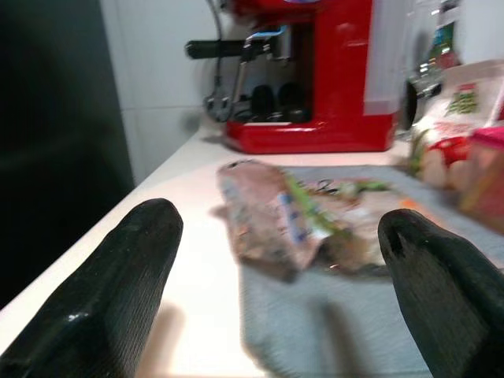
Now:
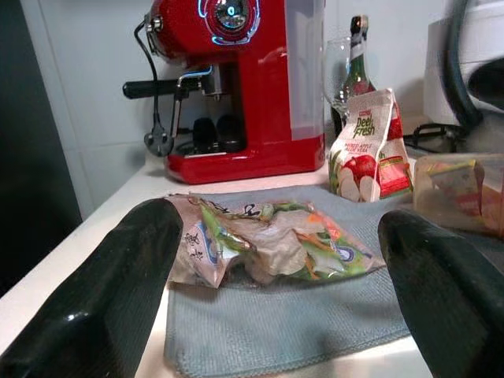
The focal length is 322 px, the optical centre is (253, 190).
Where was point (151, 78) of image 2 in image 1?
[215, 38]
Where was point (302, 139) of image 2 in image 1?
[373, 115]
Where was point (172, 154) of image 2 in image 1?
[230, 121]
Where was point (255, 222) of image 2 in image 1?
[336, 200]
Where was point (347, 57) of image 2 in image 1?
[437, 23]
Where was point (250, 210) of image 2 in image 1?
[325, 187]
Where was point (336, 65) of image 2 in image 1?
[418, 34]
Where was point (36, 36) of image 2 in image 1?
out of view
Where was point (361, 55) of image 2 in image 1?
[453, 23]
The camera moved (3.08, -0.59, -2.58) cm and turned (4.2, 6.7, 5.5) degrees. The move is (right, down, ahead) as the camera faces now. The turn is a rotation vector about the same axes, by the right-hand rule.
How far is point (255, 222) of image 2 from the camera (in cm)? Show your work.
In image 1: (336, 200)
Lens distortion: small
With the camera's turn undone = (336, 200) rotated by (-4.2, -6.7, -5.5) degrees = (299, 217)
Shift in x = 299 - 255 = 44 px
Pixels from centre = 299 - 253 = 46 px
Depth = (focal length * move right - pixels from centre * move ahead) / shift = (322 * 3.08 - 46 * (-2.58)) / 44 = (991.76 - (-118.68)) / 44 = 1110.44 / 44 = 25.2 cm
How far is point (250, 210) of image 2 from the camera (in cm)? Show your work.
In image 1: (325, 187)
Lens distortion: small
With the camera's turn undone = (325, 187) rotated by (-4.2, -6.7, -5.5) degrees = (287, 205)
Shift in x = 287 - 250 = 37 px
Pixels from centre = 287 - 253 = 34 px
Depth = (focal length * move right - pixels from centre * move ahead) / shift = (322 * 3.08 - 34 * (-2.58)) / 37 = (991.76 - (-87.72)) / 37 = 1079.48 / 37 = 29.2 cm
